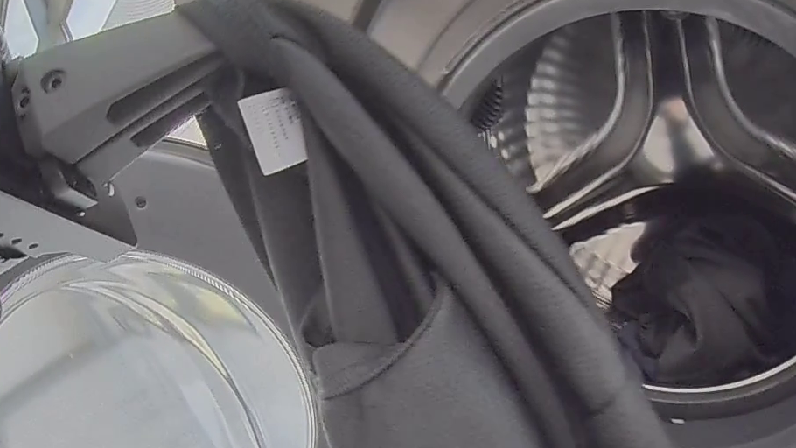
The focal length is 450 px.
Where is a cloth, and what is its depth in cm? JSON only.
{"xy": [482, 398], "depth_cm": 10.4}
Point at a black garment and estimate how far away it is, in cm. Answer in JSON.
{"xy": [727, 296], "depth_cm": 28.9}
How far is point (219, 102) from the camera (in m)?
0.12
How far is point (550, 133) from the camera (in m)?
0.49
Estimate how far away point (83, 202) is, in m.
0.12
